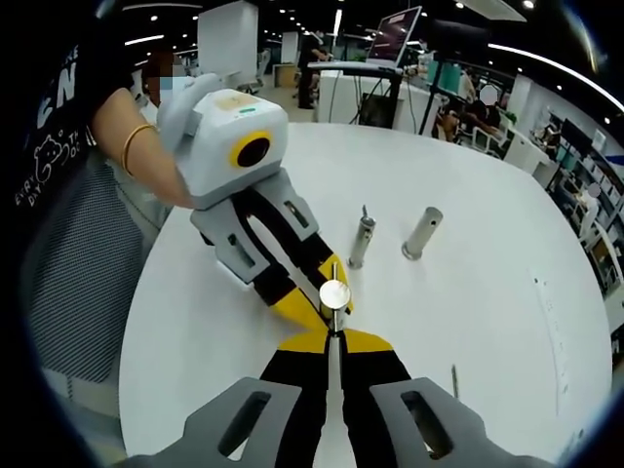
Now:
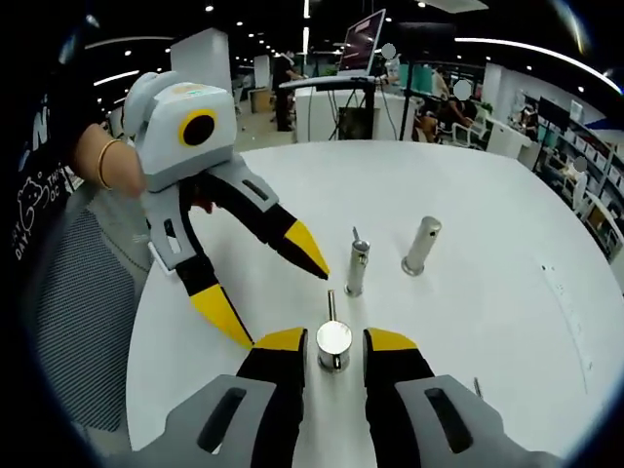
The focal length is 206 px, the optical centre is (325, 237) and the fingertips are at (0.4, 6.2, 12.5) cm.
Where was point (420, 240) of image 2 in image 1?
[421, 228]
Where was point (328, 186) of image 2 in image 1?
[344, 167]
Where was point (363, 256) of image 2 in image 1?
[368, 231]
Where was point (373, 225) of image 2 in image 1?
[381, 208]
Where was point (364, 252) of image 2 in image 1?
[370, 227]
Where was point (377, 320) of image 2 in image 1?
[373, 293]
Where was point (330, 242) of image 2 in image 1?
[339, 216]
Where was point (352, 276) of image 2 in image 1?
[356, 249]
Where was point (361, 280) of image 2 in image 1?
[363, 254]
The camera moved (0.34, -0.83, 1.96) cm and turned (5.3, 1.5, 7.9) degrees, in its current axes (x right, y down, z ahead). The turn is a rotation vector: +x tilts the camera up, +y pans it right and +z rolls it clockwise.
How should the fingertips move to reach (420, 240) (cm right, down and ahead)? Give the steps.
Same point in image 1: (421, 228)
Lens distortion: small
With the camera's turn undone = (421, 228) rotated by (-5.3, -1.5, -7.9) degrees = (413, 234)
Disparity in x = 413 - 420 = -7 px, too small to triangulate
Depth by eye: about 17.7 cm
Right of the camera: about 8.8 cm
Down from the camera: about 0.2 cm
From the fingertips = (right, down, depth) - fingertips = (8.8, 0.2, 17.7) - (0.4, 6.2, 12.5) = (8.4, -6.0, 5.2) cm
Between the fingers? no
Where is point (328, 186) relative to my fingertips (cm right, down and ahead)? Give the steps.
Same point in image 1: (344, 167)
Lens distortion: small
With the camera's turn undone = (344, 167) rotated by (-5.3, -1.5, -7.9) degrees = (330, 186)
Disparity in x = 330 - 328 = 2 px, too small to triangulate
Depth by eye: about 32.8 cm
Right of the camera: about 0.4 cm
Down from the camera: about -8.3 cm
From the fingertips = (right, down, depth) - fingertips = (0.4, -8.3, 32.8) - (0.4, 6.2, 12.5) = (0.0, -14.5, 20.3) cm
Between the fingers? no
